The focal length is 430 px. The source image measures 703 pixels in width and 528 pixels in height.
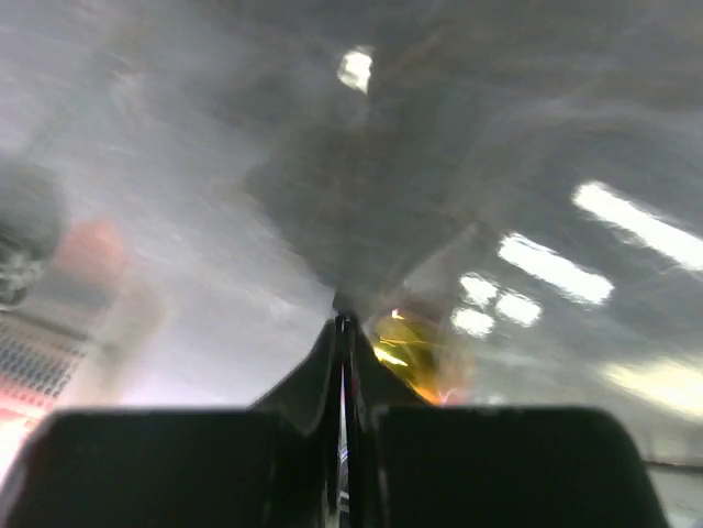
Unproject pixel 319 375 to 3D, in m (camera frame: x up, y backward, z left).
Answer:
(-0.024, -0.092, 0.007)

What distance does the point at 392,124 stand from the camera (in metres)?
0.06

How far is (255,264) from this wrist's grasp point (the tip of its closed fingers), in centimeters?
3.9

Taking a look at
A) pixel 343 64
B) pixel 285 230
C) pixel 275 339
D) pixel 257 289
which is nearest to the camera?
pixel 343 64

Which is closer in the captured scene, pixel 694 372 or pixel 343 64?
pixel 343 64

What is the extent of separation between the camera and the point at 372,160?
0.233 feet

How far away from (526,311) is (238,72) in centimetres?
8.2

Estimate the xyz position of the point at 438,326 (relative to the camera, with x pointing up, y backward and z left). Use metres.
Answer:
(-0.018, -0.128, -0.027)

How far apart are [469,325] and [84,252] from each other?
15.2cm

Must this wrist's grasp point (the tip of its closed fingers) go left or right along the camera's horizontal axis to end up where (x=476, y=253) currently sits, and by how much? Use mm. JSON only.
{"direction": "right", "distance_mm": 28}

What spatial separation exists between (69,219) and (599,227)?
0.15 meters

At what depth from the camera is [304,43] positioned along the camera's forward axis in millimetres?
55

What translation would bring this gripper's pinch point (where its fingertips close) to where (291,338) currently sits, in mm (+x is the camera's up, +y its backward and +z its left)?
(-12, -47, 24)

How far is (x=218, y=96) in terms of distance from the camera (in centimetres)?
6.8

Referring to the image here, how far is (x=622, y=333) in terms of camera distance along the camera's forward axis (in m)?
0.10

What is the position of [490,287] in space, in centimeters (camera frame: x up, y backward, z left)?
(-0.5, -9.8, -3.2)

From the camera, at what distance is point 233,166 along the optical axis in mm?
85

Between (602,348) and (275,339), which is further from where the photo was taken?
(275,339)

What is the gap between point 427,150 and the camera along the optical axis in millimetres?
65

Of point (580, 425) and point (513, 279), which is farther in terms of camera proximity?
point (513, 279)

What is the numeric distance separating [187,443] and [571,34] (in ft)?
0.17

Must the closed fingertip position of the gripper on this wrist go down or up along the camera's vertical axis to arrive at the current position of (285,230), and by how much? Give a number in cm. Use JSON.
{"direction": "up", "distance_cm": 2.9}

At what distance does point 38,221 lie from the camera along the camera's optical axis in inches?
6.08

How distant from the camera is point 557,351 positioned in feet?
0.39

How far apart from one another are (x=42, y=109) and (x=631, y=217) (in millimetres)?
111

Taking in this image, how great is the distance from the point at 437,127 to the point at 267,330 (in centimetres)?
15.3

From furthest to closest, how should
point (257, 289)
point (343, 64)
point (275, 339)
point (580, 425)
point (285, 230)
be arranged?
point (275, 339) > point (257, 289) > point (285, 230) > point (343, 64) > point (580, 425)
